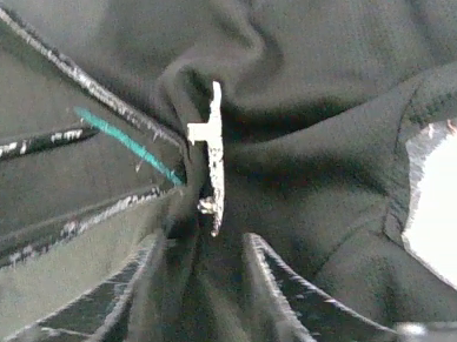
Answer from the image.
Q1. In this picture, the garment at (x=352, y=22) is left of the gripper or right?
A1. Relative to the end effector, the garment at (x=352, y=22) falls on the right.

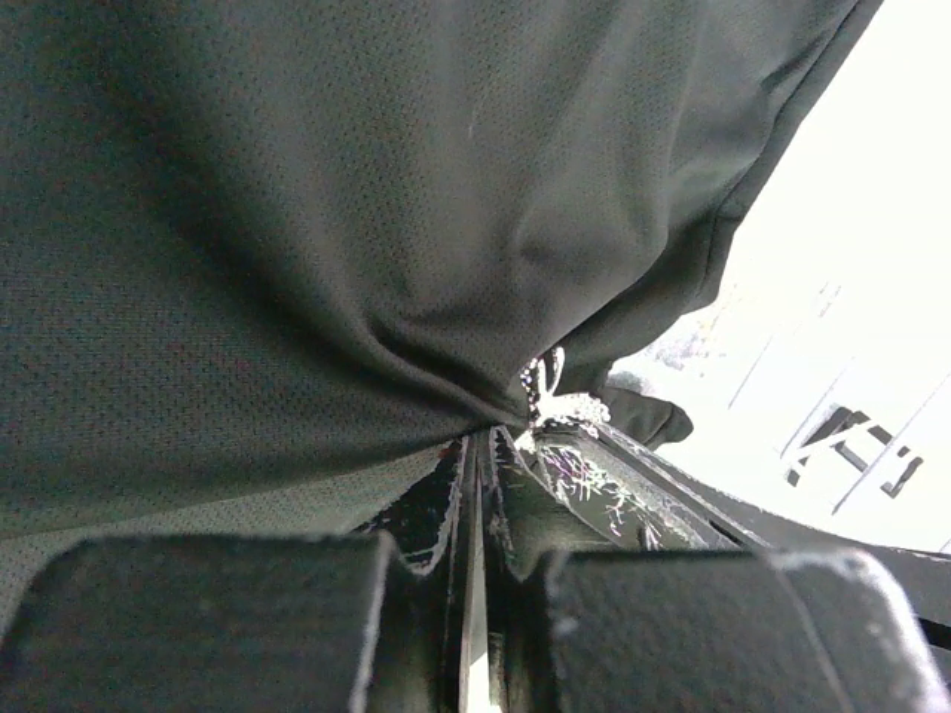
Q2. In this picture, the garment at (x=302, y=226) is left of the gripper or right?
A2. Relative to the end effector, the garment at (x=302, y=226) falls on the left.

